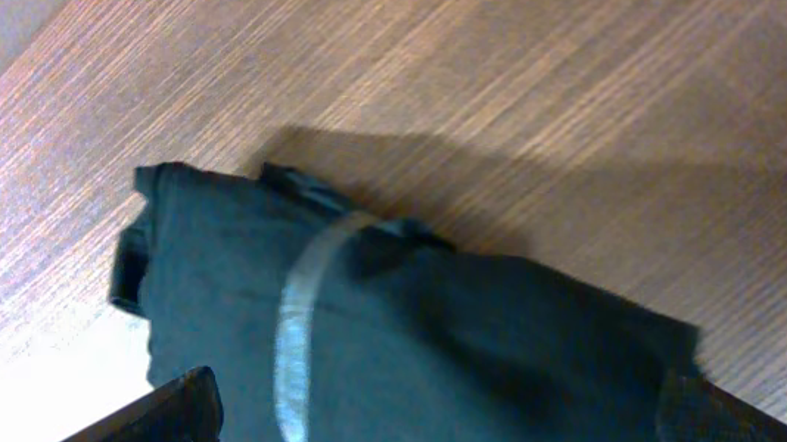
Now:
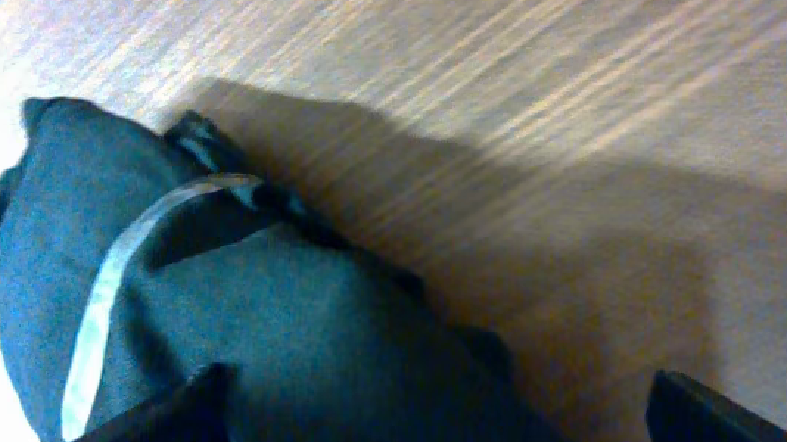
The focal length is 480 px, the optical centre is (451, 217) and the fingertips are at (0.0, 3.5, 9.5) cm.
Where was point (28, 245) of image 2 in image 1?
[192, 289]
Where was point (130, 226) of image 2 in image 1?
[299, 260]
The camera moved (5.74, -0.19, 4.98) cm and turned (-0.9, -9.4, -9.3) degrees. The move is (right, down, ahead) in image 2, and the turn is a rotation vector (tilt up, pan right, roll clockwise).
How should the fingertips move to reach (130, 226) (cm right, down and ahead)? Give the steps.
Match in image 1: (299, 260)
Lens distortion: small
Without the rotation = (299, 260) rotated by (0.9, 9.4, 9.3) degrees = (378, 233)
Parallax in x = 378 − 130 = 248 px
Pixels from centre = 378 − 451 = -73 px
Depth = (focal length × move right − pixels from centre × move ahead) / parallax = (480 × 5.74 − (-73) × 4.98) / 248 = (2755.2 − (-363.54)) / 248 = 3118.74 / 248 = 12.6 cm
Right of the camera = (x − centre x) × depth / focal length = (130 − 451) × 12.6 / 480 = -8.4 cm
Down from the camera = (y − centre y) × depth / focal length = (226 − 217) × 12.6 / 480 = 0.2 cm
From the fingertips = (right, down, depth) − fingertips = (-8.4, 0.2, 12.6) − (0.0, 3.5, 9.5) = (-8.4, -3.3, 3.1) cm
Is that point where the fingertips would close? no
